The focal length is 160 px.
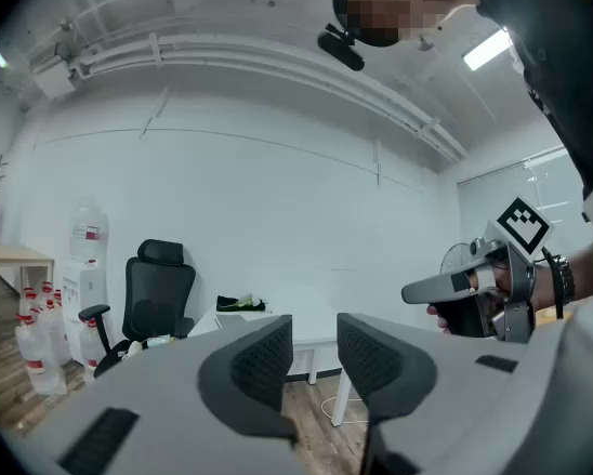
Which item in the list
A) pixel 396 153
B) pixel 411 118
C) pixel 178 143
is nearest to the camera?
pixel 178 143

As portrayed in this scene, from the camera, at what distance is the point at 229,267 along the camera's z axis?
49.14 inches

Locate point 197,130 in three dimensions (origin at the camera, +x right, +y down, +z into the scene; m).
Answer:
(-0.992, -1.036, 1.329)

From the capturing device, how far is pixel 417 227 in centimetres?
181.2

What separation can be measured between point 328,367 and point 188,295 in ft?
5.01

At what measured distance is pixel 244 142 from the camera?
1.42 metres

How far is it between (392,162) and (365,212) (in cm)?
96.1

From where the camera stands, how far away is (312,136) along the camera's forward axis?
63.27 inches

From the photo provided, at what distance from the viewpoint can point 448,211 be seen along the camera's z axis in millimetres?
1977

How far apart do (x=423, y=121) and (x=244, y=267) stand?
2573mm

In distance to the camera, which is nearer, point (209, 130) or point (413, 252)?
point (209, 130)

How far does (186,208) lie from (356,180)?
167.1 cm

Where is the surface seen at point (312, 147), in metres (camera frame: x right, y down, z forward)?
(0.150, -0.949, 1.584)

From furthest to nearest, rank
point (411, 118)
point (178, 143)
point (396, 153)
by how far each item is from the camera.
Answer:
point (396, 153), point (411, 118), point (178, 143)

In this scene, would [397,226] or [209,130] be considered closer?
[209,130]

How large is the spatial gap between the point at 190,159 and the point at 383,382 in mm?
1763

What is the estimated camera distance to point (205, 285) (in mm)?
1182

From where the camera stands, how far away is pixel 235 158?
4.536 feet

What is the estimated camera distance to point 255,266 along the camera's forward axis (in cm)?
129.4

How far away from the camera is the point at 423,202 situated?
1.93 m

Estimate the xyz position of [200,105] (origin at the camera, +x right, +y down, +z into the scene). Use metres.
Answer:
(-1.067, -1.404, 1.367)

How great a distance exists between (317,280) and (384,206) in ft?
3.84
